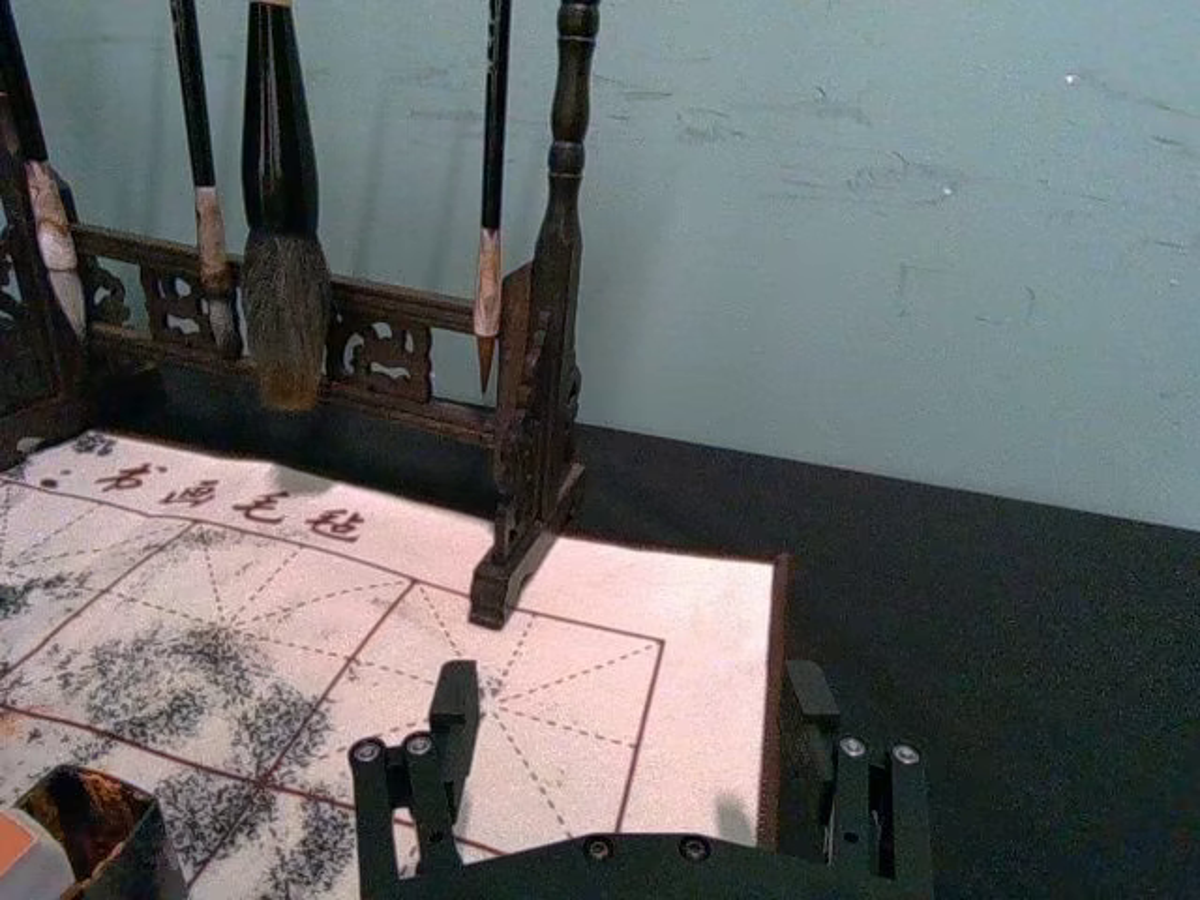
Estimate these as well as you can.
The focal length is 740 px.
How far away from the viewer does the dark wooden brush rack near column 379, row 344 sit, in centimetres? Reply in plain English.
Depth: 29.9 cm.

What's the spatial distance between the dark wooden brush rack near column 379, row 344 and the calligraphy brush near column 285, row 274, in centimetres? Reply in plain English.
4.6 cm

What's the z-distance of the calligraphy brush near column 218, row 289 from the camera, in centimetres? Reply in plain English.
29.6 cm from the camera.

